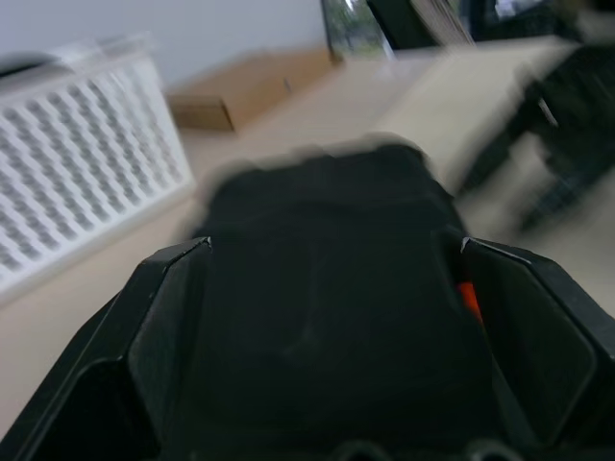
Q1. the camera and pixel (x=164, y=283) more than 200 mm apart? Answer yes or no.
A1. No.

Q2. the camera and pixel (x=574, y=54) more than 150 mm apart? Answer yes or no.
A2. Yes.

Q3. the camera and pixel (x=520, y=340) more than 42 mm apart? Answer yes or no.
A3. Yes.

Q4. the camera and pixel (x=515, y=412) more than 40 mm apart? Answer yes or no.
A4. Yes.

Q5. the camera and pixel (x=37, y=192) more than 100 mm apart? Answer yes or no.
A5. Yes.

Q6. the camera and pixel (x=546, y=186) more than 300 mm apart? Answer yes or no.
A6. No.

